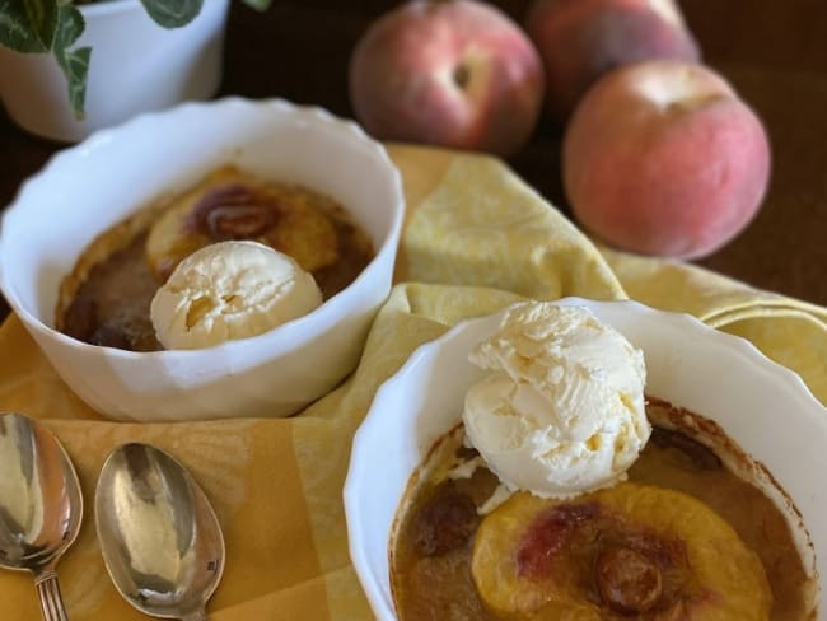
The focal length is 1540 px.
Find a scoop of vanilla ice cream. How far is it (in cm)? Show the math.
Pixel: (557, 401)
Endpoints: (540, 302), (575, 493)
Size in the image = sqrt((575 - 540)^2 + (493 - 302)^2) = 194 px
Real size: about 5.2 cm
Depth = focal length * real size / size in the image = 1540 * 5.2 / 194 = 41.3 cm
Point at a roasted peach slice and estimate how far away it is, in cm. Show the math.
Pixel: (241, 220)
Endpoints: (154, 223), (332, 223)
Size in the image = 332 - 154 = 178 px
Real size: about 5.8 cm
Depth = focal length * real size / size in the image = 1540 * 5.8 / 178 = 50.2 cm
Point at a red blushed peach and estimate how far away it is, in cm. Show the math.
Pixel: (664, 160)
Endpoints: (565, 135), (766, 183)
Size in the image = sqrt((766 - 565)^2 + (183 - 135)^2) = 207 px
Real size: about 6.9 cm
Depth = focal length * real size / size in the image = 1540 * 6.9 / 207 = 51.3 cm
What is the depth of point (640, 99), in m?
0.52
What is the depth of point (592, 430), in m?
0.41
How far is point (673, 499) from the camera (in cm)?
41.8
